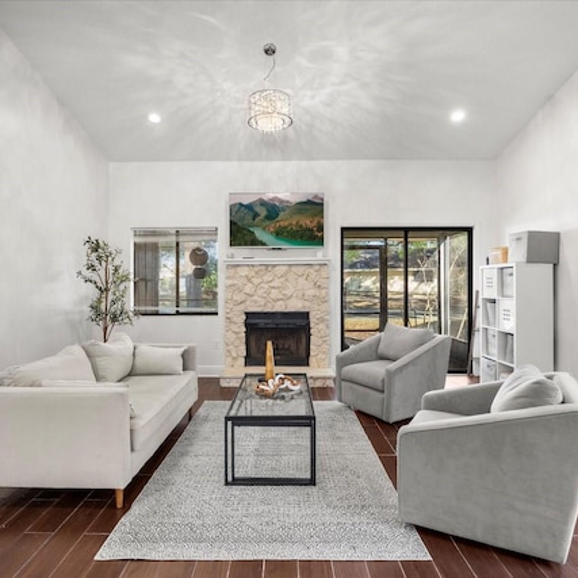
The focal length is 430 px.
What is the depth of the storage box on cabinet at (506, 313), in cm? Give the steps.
Edges: (506, 298), (507, 331)
Physical span ≈ 37.2 cm
Apparent span = √((507 - 506)² + (331 - 298)²) = 33 px
Distance from the camera = focal length × physical span / apparent span = 430 × 37.2 / 33 = 484.7 cm
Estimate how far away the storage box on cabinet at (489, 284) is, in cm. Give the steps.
Edges: (489, 266), (489, 298)
Physical span ≈ 39.3 cm
Apparent span = 298 - 266 = 32 px
Distance from the camera = focal length × physical span / apparent span = 430 × 39.3 / 32 = 528.1 cm
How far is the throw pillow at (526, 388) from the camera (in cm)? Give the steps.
Edges: (490, 406), (563, 397)
Physical span ≈ 35.8 cm
Apparent span = √((563 - 490)² + (406 - 397)²) = 74 px
Distance from the camera = focal length × physical span / apparent span = 430 × 35.8 / 74 = 208.0 cm
